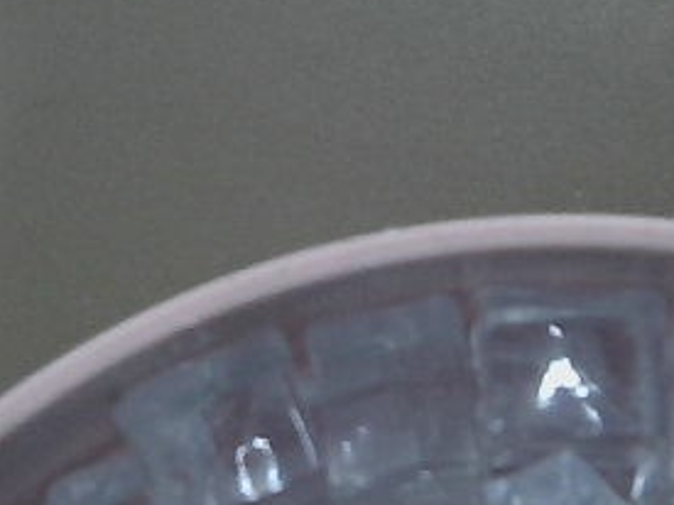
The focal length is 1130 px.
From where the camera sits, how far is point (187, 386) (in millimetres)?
128

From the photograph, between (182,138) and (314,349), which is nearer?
(314,349)

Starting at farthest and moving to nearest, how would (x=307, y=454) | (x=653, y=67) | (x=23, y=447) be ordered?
(x=653, y=67), (x=307, y=454), (x=23, y=447)

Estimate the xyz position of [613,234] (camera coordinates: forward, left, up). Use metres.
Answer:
(0.119, -0.029, 0.002)

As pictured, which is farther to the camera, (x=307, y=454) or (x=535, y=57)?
(x=535, y=57)

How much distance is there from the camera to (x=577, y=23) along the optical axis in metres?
0.217

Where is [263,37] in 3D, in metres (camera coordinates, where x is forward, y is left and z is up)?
(0.218, 0.014, 0.042)

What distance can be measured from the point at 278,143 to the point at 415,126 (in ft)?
0.087

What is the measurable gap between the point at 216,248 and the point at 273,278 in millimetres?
99

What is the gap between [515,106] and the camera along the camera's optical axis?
21.6 centimetres

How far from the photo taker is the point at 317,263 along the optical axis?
0.120 m

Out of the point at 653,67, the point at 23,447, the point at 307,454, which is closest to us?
the point at 23,447

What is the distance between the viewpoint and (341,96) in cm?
21.7

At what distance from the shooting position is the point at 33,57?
21.9 cm

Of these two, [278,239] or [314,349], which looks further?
[278,239]

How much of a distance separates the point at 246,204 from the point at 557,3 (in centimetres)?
7.1

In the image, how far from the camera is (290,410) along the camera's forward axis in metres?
0.138

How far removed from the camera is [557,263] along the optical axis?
123 mm

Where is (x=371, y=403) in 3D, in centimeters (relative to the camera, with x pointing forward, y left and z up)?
(14.2, -0.4, -1.9)

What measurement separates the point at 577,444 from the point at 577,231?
0.127ft

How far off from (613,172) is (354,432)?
0.096 metres

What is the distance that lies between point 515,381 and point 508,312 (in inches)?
0.56

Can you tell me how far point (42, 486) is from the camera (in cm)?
13.2
